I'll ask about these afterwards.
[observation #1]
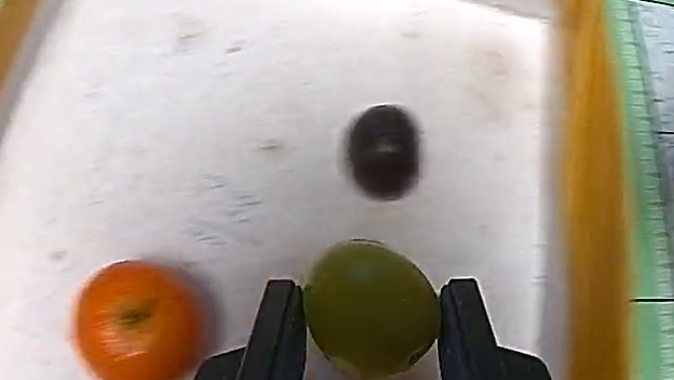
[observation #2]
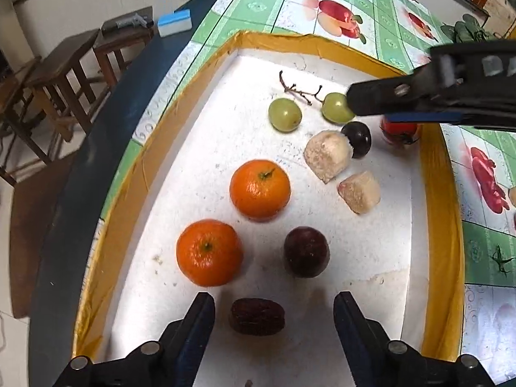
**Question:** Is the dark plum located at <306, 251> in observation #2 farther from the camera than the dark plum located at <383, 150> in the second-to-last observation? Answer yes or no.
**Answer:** No

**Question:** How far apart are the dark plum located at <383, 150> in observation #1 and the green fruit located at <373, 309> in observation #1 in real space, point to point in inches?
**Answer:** 3 in

